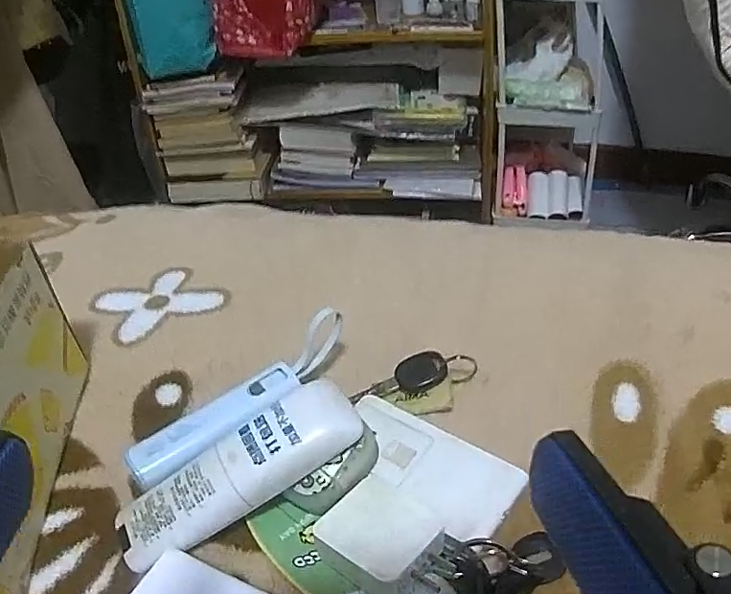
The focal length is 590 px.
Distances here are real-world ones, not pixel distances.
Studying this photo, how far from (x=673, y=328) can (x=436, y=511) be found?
0.229 m

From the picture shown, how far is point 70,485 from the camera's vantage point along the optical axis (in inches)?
12.02

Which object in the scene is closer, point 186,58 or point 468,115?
point 186,58

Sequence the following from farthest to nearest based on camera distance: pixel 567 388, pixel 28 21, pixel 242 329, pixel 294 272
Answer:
pixel 28 21
pixel 294 272
pixel 242 329
pixel 567 388

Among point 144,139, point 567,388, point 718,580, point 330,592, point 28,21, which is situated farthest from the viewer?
point 144,139

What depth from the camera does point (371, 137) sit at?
1.147 metres

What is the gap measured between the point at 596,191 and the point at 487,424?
1122 mm

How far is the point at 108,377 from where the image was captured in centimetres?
37.1

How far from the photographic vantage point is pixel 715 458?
0.294 m

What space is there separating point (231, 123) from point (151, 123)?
6.56 inches

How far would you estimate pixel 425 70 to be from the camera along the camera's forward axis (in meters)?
1.084

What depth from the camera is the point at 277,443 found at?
0.276 m

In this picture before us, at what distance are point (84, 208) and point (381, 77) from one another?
65.4 centimetres

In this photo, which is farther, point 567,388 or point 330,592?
point 567,388

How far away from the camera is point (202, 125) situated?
1.076 meters

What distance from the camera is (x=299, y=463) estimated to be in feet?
0.898

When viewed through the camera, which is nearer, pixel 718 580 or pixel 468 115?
pixel 718 580

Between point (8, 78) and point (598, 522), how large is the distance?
1177mm

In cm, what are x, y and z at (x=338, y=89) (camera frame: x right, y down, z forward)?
(-4.5, -39.5, 108.4)

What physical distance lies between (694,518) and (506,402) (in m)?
0.136

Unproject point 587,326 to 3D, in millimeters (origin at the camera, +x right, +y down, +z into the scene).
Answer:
(156, 22, 396)

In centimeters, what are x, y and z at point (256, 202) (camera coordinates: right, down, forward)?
(-22.2, -19.3, 118.9)

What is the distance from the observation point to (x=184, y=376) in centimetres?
37.0
